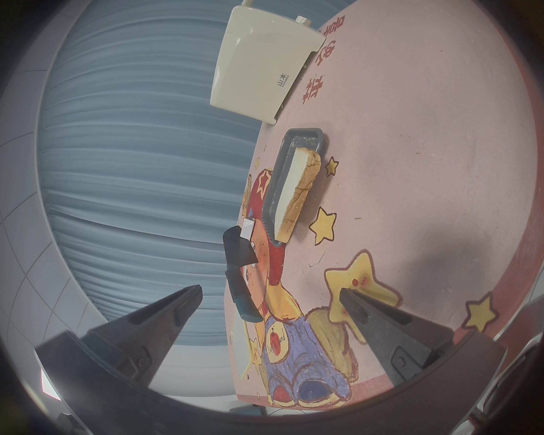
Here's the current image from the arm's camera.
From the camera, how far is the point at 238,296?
7.9 inches
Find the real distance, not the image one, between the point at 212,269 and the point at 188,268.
9.4 inches
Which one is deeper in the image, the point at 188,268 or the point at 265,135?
the point at 188,268
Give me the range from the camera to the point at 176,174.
33.9 inches
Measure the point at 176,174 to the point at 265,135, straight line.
30.9 inches
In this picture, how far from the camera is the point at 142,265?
42.6 inches
